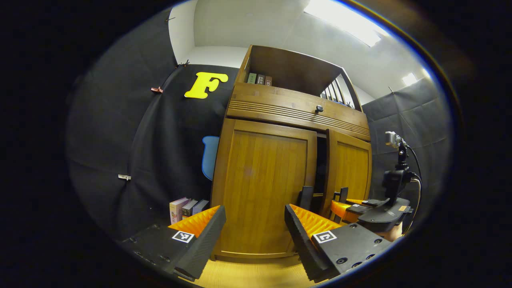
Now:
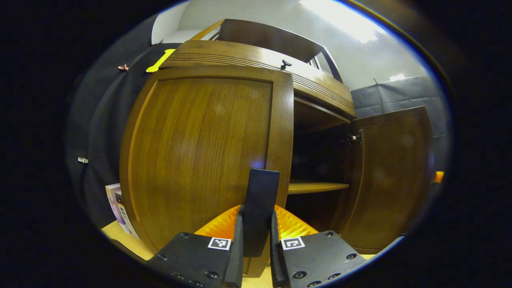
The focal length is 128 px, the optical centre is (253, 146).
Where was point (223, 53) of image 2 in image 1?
[273, 101]
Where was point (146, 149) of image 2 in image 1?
[235, 179]
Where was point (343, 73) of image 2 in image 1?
[359, 84]
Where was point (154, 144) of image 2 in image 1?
[242, 175]
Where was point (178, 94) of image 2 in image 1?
[254, 142]
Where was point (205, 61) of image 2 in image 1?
[264, 112]
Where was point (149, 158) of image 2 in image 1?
[238, 184]
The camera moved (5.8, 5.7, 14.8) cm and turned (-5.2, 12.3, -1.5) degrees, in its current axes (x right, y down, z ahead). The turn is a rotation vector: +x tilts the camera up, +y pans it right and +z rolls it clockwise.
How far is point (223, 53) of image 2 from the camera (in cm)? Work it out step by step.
In image 1: (273, 101)
Lens distortion: too large to triangulate
Estimated depth ≈ 21.3 cm
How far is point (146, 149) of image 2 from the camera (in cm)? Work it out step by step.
In image 1: (235, 179)
Lens distortion: too large to triangulate
Estimated depth ≈ 15.2 cm
